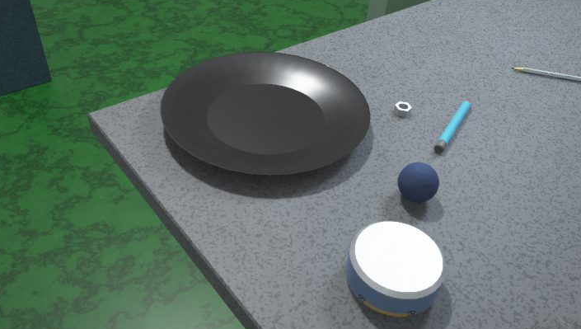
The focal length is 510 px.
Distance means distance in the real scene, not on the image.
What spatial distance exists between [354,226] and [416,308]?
11.1cm

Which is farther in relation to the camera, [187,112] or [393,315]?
[187,112]

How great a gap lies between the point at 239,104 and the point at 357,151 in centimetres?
16.5

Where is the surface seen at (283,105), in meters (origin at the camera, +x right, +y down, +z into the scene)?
(-0.010, -0.076, 0.657)

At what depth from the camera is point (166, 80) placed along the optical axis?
178.8 centimetres

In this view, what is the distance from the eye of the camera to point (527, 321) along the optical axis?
44.8cm

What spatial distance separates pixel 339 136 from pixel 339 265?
0.18 meters

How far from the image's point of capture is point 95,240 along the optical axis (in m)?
1.25

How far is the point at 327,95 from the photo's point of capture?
26.49 inches

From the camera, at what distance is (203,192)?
537 millimetres

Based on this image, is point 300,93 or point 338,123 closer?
point 338,123

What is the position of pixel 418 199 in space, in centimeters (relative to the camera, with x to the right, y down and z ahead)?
(13.3, 3.7, 52.9)

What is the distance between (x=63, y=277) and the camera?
116.2cm

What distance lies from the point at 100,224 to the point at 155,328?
339 millimetres

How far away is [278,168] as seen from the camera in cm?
54.6

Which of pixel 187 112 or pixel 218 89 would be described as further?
pixel 218 89

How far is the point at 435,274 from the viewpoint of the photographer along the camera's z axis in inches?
17.15
